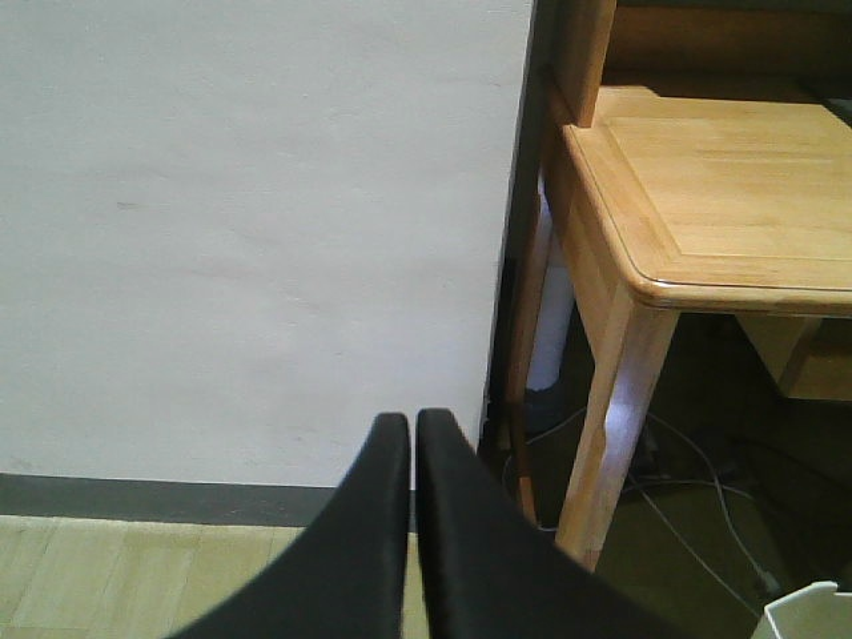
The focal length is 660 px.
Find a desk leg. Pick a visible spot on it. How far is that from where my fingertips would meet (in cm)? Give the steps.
Where the fingertips would meet: at (413, 455), depth ≈ 12.0 cm
Desk leg: at (637, 336), depth ≈ 53.4 cm
Forward = object depth - fingertip depth = 53.4 - 12.0 = 41.4 cm
Right of the fingertips ≈ 18.1 cm
Down from the fingertips ≈ 0.6 cm
Distance = sqrt(forward^2 + right^2 + down^2) = sqrt(41.4^2 + 18.1^2 + 0.6^2) = 45.2 cm
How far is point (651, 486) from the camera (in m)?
1.277
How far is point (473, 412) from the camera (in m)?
0.987
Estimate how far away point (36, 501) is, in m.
1.135
